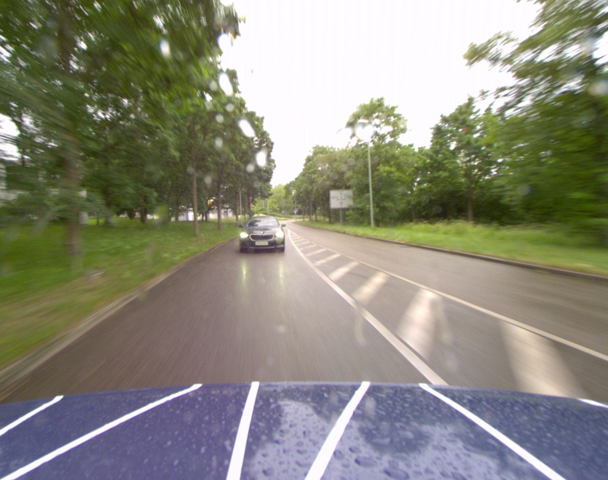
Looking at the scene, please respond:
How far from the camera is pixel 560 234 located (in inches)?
547

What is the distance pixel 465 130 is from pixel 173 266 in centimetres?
2727

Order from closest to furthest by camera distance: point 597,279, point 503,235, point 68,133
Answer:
point 68,133 → point 597,279 → point 503,235

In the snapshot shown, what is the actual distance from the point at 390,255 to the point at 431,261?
1.73m

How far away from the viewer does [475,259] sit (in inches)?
449

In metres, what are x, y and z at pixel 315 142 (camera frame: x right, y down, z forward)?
(1.51, -15.59, 52.50)

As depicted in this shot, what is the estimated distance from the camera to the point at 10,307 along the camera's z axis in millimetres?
4289

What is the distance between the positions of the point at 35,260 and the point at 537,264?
12.5m

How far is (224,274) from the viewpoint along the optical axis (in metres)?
9.06

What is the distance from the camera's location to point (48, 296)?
4.91 m

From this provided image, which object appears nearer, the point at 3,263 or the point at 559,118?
the point at 3,263

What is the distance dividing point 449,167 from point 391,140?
5.06 metres

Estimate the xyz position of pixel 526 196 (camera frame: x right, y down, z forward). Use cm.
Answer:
(710, -148, 1183)

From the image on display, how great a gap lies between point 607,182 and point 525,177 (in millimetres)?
1905

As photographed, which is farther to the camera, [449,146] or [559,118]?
[449,146]

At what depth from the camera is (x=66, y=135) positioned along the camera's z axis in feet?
16.1

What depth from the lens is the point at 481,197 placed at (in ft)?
115

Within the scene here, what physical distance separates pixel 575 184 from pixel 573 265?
4605 millimetres

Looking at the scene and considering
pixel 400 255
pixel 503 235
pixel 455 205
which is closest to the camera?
pixel 400 255

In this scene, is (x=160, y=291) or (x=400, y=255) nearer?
(x=160, y=291)

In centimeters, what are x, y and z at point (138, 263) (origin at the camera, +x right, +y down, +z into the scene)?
(-480, 69, 890)

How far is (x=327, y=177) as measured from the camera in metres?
39.3

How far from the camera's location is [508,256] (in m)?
10.6
